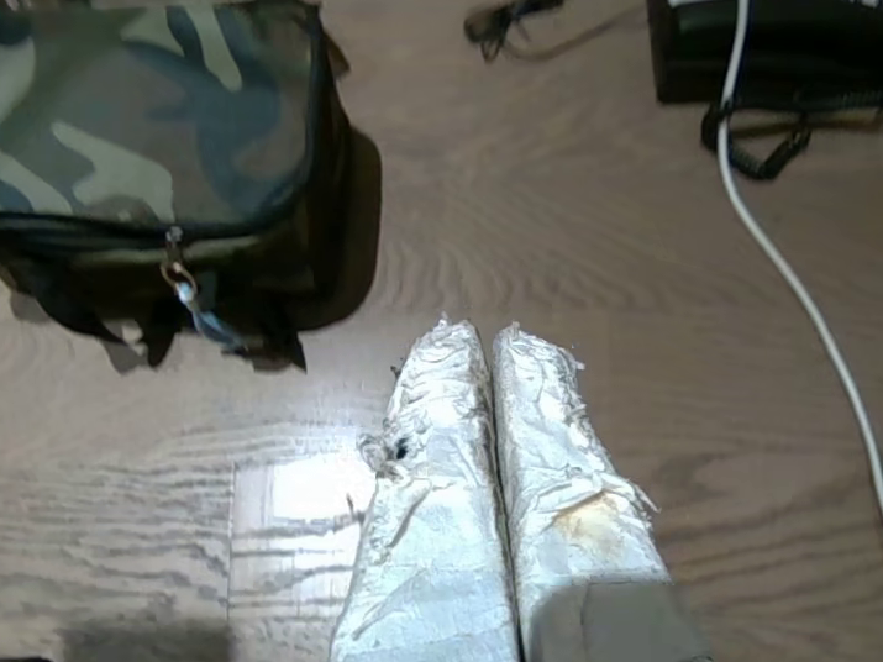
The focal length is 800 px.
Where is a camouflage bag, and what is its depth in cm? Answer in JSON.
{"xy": [120, 142], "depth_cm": 56.8}
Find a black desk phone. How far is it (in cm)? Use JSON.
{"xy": [828, 43], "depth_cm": 67.9}
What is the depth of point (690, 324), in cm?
68.6
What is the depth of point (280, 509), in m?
0.66
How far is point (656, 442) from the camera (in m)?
0.66
